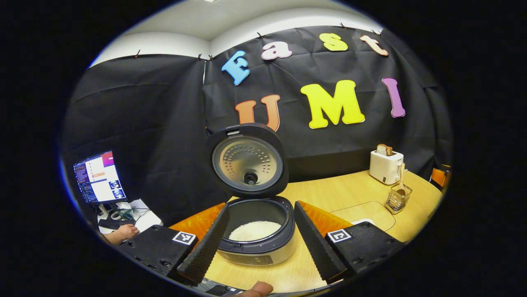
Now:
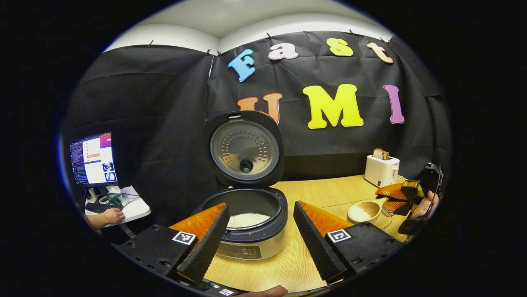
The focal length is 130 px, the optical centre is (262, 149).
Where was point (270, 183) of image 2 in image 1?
[276, 192]
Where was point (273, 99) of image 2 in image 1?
[271, 101]
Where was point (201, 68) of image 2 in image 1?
[194, 74]
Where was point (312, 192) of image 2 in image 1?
[318, 193]
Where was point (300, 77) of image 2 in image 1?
[296, 76]
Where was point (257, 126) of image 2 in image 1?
[257, 140]
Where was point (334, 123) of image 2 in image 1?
[335, 122]
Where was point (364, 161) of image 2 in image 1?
[368, 157]
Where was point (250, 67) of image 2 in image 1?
[245, 70]
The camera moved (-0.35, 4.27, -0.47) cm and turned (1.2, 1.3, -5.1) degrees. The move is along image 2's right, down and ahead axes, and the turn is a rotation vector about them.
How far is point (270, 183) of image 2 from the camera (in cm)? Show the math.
In image 1: (276, 192)
Lens distortion: too large to triangulate
Estimated depth ≈ 37.1 cm
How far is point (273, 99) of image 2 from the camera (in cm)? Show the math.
In image 1: (271, 101)
Lens distortion: too large to triangulate
Estimated depth ≈ 76.9 cm
